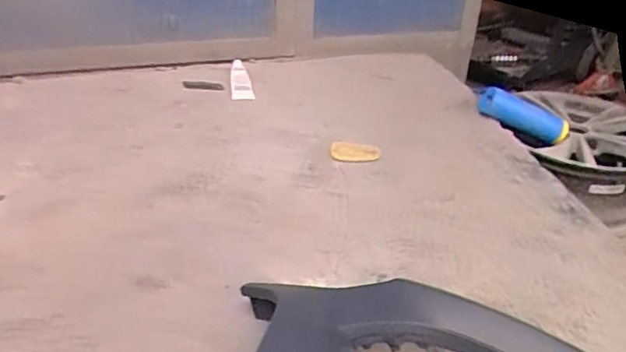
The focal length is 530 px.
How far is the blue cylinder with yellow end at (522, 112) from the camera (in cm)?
138.8
